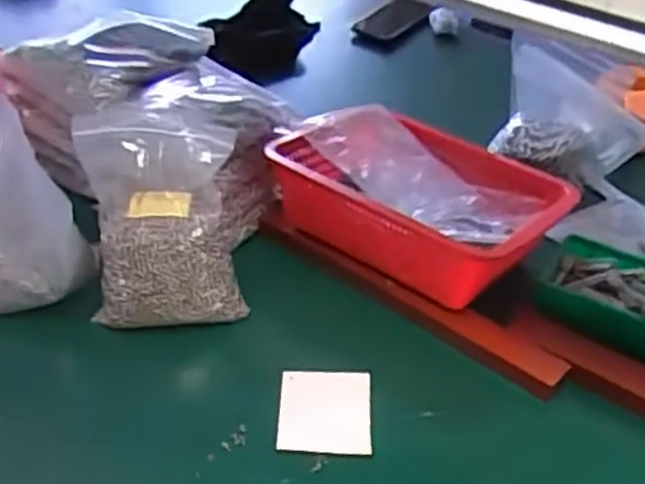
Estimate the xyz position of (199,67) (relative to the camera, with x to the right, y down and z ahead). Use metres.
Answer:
(-0.165, -0.229, 1.106)

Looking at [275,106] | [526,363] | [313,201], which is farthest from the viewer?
[275,106]

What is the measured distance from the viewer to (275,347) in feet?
2.96

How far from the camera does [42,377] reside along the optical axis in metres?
0.93

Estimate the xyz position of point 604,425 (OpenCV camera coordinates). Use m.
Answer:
(0.280, 0.184, 0.801)

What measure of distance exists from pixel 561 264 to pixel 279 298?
32.4 cm

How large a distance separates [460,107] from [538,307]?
724mm

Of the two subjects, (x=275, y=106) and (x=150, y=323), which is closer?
(x=150, y=323)

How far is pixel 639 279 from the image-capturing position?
89.8cm

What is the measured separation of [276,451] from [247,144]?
396 millimetres

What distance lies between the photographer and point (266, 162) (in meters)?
1.02

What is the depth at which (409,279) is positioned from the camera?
0.93m

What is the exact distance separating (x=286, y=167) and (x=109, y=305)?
10.91 inches

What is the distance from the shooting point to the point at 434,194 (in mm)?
981

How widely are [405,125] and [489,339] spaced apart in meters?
0.35

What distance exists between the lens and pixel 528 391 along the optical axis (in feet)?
2.74

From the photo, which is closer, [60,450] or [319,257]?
[60,450]

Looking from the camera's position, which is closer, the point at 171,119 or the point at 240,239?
the point at 171,119

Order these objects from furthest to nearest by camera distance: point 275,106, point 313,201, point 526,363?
point 275,106 > point 313,201 > point 526,363

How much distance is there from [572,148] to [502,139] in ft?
0.29

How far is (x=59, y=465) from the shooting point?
88.4 centimetres

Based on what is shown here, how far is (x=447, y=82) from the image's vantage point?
1.54m

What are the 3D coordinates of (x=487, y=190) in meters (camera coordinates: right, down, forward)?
(0.202, -0.060, 1.026)
